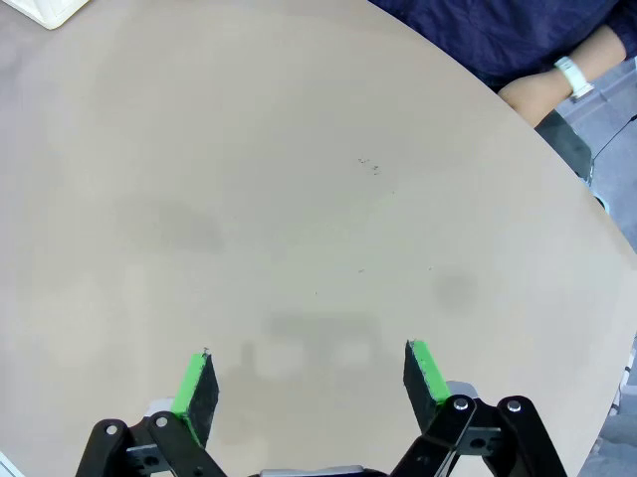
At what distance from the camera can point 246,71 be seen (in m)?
0.290

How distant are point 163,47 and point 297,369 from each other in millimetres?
312

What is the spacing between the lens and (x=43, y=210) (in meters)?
0.235

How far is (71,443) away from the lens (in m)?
0.206

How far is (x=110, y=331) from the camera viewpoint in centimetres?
23.2

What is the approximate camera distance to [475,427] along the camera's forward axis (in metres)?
0.086

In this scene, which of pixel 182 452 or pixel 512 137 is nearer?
pixel 182 452

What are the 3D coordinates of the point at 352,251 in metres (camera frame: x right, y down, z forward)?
(0.027, 0.003, 0.278)

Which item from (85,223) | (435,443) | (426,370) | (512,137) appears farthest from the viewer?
(512,137)

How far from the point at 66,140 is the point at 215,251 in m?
0.175

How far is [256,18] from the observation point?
0.304 metres

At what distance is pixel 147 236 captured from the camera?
0.822 feet

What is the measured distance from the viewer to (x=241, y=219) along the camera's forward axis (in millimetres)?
266

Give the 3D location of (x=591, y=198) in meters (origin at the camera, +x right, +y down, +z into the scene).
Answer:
(0.342, -0.062, 0.350)

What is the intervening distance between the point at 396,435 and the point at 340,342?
0.308 ft

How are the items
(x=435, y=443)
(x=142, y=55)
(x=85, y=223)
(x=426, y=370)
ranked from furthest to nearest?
(x=142, y=55)
(x=85, y=223)
(x=426, y=370)
(x=435, y=443)

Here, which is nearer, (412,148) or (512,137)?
(412,148)

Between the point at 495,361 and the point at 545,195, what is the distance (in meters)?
0.189

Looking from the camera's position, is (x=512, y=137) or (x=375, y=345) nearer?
(x=375, y=345)

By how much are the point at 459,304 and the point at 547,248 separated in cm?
13.2

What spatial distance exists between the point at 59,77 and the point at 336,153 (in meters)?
0.288

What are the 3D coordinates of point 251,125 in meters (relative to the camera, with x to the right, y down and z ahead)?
(-0.056, -0.101, 0.281)

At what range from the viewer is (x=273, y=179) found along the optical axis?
10.89 inches
